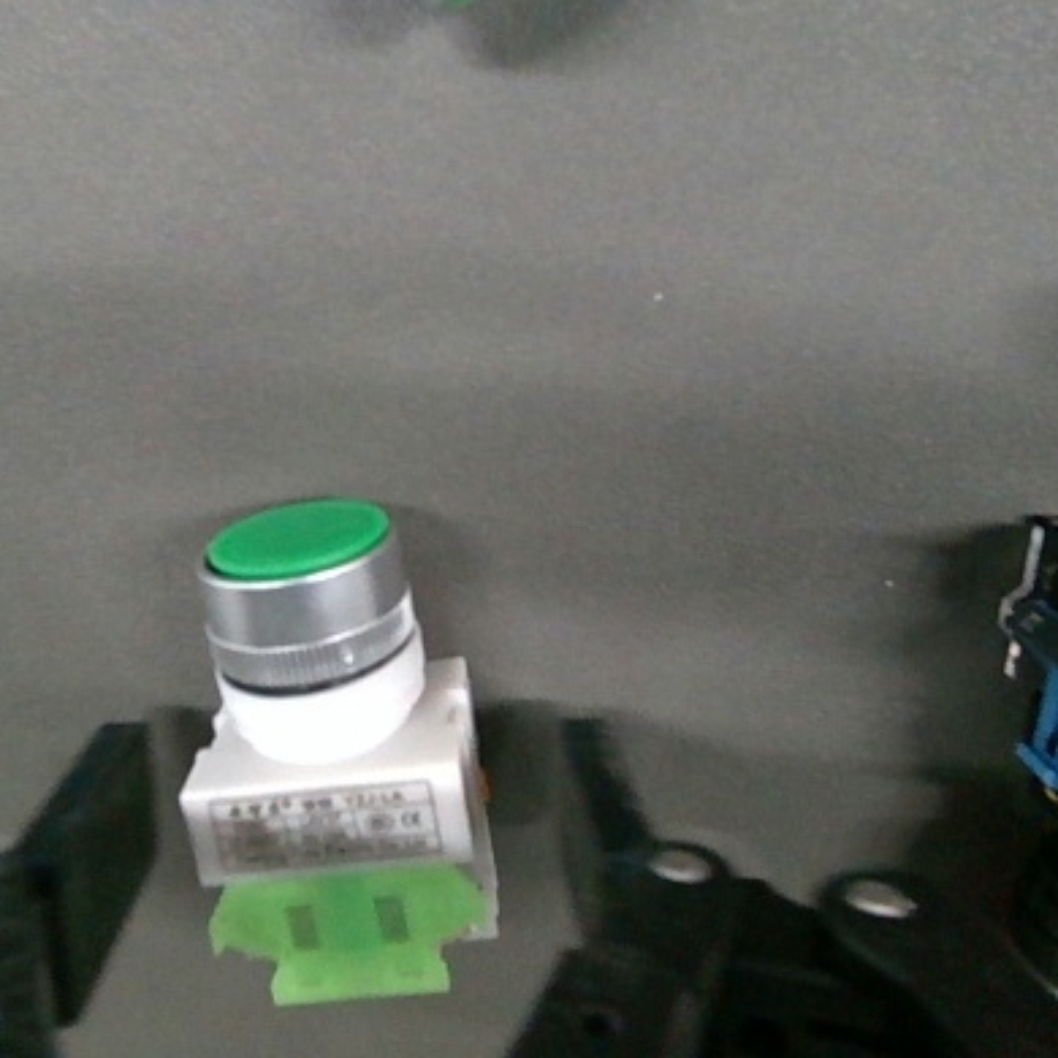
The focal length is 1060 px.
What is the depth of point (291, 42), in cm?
13.6
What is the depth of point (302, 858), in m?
0.135
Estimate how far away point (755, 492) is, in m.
0.148
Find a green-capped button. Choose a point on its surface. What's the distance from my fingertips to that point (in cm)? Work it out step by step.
Where the fingertips would meet: at (357, 816), depth: about 16.4 cm
Green-capped button: at (291, 541), depth: about 13.8 cm
Forward = object depth - fingertip depth = 13.8 - 16.4 = -2.6 cm
Right of the fingertips: about -0.7 cm
Down from the fingertips: about -4.6 cm
Straight-line distance = sqrt(forward^2 + right^2 + down^2) = sqrt((-2.6)^2 + (-0.7)^2 + (-4.6)^2) = 5.3 cm
